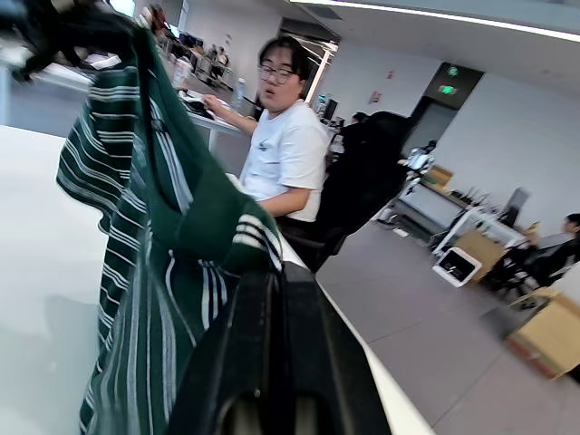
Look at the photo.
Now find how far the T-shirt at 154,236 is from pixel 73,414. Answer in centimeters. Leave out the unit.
24.3
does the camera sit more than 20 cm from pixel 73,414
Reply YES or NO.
YES.
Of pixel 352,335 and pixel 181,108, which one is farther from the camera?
pixel 181,108
